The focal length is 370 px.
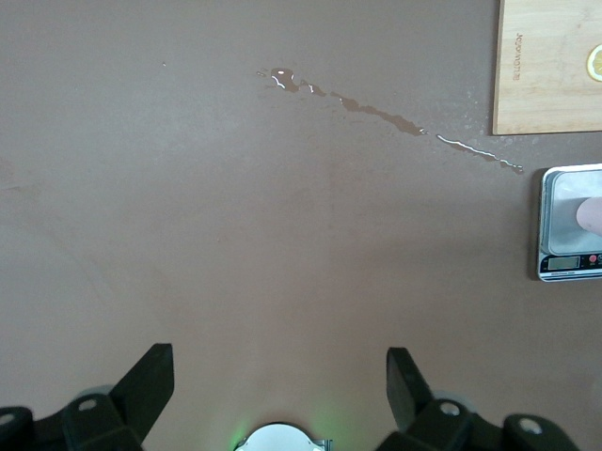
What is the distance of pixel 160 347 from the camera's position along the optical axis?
0.506 feet

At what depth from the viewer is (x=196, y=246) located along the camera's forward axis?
0.66m

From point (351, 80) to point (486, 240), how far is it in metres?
0.37

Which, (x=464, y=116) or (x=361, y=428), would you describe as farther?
(x=361, y=428)

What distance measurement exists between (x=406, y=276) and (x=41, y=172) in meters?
0.68

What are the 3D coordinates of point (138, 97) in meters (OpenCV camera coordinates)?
(-0.277, -0.222, 0.608)

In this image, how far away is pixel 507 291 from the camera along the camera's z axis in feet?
2.21

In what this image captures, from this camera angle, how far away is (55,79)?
0.60 meters

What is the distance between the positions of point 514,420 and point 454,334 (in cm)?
65.5

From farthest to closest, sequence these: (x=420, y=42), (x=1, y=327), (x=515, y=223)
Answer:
(x=1, y=327) → (x=515, y=223) → (x=420, y=42)

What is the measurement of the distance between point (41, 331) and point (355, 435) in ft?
2.15

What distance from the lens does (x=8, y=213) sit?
0.65 meters

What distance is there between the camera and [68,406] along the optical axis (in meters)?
0.11

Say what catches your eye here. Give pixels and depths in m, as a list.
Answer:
- table [280, 371]: 0.714 m

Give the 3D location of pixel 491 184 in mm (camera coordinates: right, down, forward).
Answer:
(328, -79, 633)

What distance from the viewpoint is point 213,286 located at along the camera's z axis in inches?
26.69

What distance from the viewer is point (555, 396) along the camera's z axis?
72.1 centimetres

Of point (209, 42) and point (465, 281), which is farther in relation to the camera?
point (465, 281)
